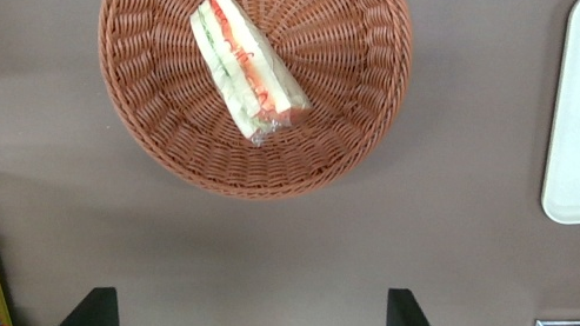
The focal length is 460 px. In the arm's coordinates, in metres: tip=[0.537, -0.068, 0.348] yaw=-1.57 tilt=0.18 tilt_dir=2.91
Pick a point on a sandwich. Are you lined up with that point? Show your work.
Sandwich: pixel (265, 100)
Spot straight below the gripper: (284, 122)
Error right in the image ≈ -0.015 m
Error up in the image ≈ 0.017 m
Image right, in the arm's axes = (cos(yaw), sin(yaw)) = (cos(-1.57), sin(-1.57)) = (0.001, -1.000)
Image up, in the arm's axes = (-sin(yaw), cos(yaw)) = (1.000, 0.001)
Move = error right × image right + error up × image up = -0.015 × (0.001, -1.000) + 0.017 × (1.000, 0.001) = (0.017, 0.015) m
New position = tip + move = (0.537, -0.068) + (0.017, 0.015) = (0.554, -0.053) m
Length of the move = √(0.017² + 0.015²) = 0.023 m
Lined up (within 0.02 m)? 0.023 ≥ 0.02, so no
